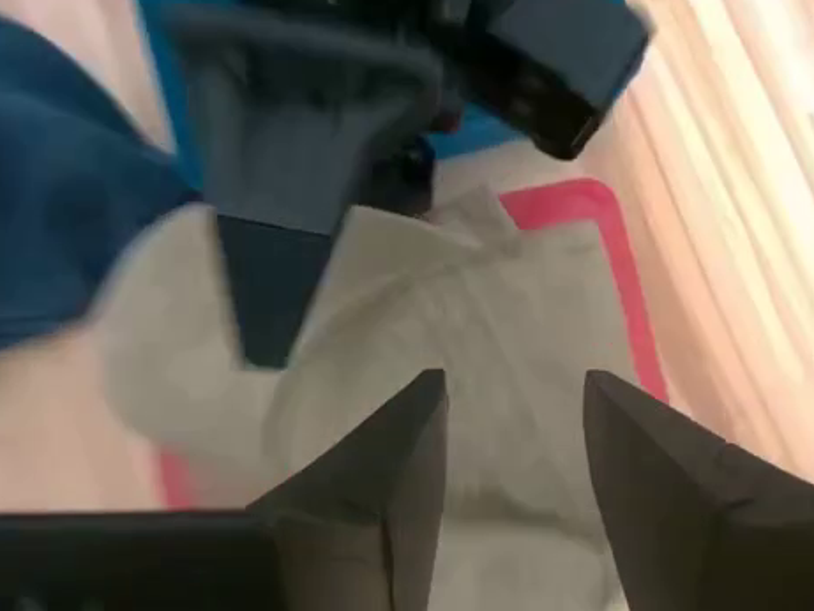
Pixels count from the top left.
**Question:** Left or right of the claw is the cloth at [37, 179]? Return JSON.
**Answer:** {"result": "left"}

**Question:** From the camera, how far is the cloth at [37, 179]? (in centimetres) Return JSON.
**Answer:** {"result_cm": 30.3}

